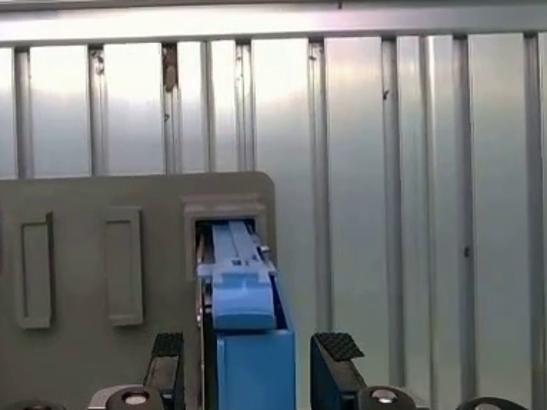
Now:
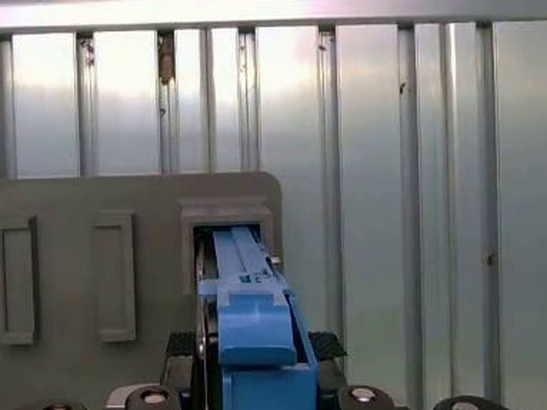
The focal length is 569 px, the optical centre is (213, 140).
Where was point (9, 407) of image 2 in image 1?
[27, 386]
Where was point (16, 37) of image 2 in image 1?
[33, 49]
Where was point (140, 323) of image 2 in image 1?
[147, 308]
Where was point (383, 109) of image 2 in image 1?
[368, 114]
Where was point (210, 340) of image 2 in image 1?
[206, 311]
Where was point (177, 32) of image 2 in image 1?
[180, 44]
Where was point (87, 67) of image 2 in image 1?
[98, 76]
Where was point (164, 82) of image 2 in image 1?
[168, 89]
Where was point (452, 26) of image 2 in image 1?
[430, 38]
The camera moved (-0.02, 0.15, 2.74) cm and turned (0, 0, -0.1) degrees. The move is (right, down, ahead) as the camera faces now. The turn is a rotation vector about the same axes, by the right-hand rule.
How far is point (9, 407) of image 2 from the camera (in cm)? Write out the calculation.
Match in image 1: (27, 386)
Lens distortion: small
With the camera's turn undone = (27, 386) rotated by (0, 0, 0.1) degrees = (27, 386)
Parallax in y = 386 - 407 = -21 px
Pixels from centre = 386 - 140 = 246 px
Depth = (focal length * move down - pixels from centre * move ahead) / parallax = (569 * 0.15 - 246 * 2.74) / (-21) = (85.35 - 674.04) / (-21) = -588.69 / (-21) = 28.0 cm
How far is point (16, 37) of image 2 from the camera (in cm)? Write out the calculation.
Match in image 1: (33, 49)
Lens distortion: small
With the camera's turn undone = (33, 49) rotated by (0, 0, 0.1) degrees = (33, 49)
Parallax in x = 33 - 16 = 17 px
Pixels from centre = 33 - 213 = -180 px
Depth = (focal length * move right - pixels from centre * move ahead) / parallax = (569 * (-0.02) - (-180) * 2.74) / 17 = (-11.38 - (-493.2)) / 17 = 481.82 / 17 = 28.3 cm
